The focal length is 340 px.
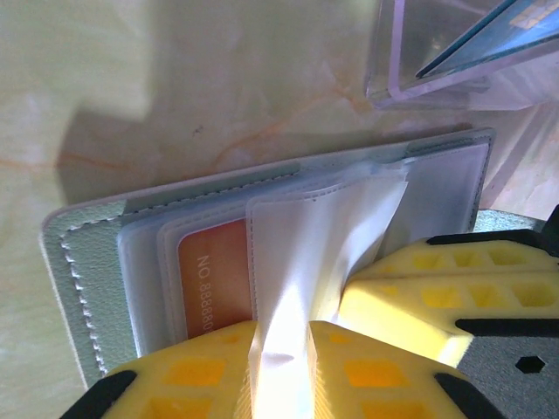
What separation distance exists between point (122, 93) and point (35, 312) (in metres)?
0.046

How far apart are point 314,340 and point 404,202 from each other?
0.190 feet

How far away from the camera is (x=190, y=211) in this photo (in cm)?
7.1

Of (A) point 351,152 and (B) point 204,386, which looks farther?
(A) point 351,152

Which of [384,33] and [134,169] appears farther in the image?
[384,33]

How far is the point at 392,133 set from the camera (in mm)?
112

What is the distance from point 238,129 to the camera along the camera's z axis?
0.258 ft

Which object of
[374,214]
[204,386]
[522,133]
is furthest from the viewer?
[522,133]

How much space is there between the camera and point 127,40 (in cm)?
6.0

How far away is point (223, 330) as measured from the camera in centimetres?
8.3

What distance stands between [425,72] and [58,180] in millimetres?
92

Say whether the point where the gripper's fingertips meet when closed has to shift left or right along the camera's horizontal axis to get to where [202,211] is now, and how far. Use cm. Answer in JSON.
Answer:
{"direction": "left", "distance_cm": 1.7}

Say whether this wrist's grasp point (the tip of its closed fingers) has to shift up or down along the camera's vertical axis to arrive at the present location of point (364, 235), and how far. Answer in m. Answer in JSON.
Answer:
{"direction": "up", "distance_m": 0.022}

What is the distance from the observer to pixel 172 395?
59 millimetres

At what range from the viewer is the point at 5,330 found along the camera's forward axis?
0.065 meters

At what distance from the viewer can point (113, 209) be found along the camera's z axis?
0.215 feet

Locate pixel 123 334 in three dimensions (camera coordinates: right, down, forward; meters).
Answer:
(-0.034, 0.027, 0.074)

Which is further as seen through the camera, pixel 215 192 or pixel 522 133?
pixel 522 133

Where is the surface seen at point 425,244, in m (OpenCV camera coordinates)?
(0.053, 0.013, 0.124)

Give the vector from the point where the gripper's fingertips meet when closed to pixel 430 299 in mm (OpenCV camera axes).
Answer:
(44, -3, 6)

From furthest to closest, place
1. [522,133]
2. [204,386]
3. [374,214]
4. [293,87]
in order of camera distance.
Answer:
[522,133] > [374,214] > [293,87] > [204,386]

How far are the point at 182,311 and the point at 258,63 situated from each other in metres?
0.058

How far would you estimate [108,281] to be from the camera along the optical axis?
69 millimetres

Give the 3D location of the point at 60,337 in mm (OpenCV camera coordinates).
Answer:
(-46, 27, 71)

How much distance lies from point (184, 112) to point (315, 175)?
1.46 inches

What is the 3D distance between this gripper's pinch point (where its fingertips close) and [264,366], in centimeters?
1.8
